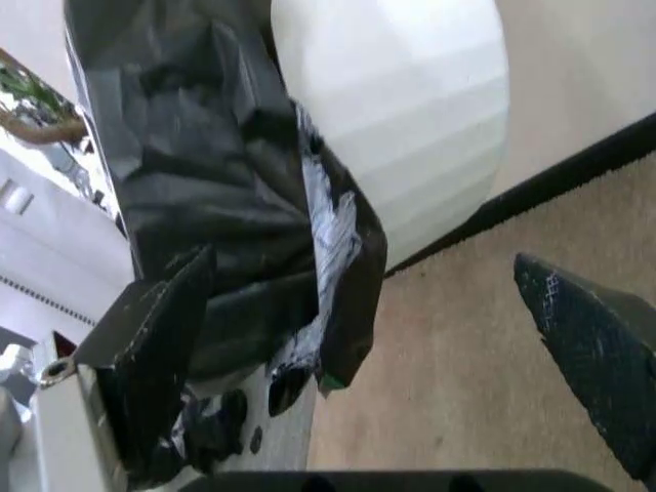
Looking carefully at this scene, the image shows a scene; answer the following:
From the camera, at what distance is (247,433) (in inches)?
43.19

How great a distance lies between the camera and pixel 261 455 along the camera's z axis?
3.242 feet

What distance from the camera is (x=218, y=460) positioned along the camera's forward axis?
3.753 ft

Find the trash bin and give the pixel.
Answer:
(410, 114)
